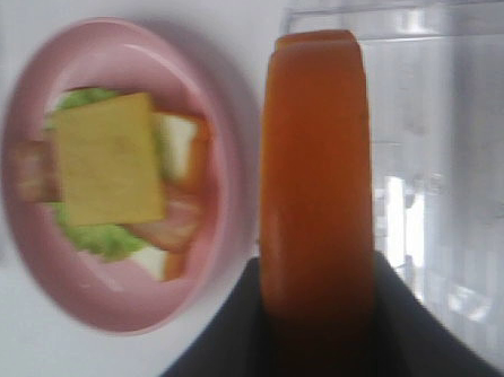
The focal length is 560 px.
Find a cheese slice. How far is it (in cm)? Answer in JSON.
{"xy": [105, 138], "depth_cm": 36.7}
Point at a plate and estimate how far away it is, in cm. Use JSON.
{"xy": [110, 53], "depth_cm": 39.3}
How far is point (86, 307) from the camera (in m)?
0.392
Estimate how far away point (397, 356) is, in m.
0.079
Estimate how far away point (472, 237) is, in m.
0.295
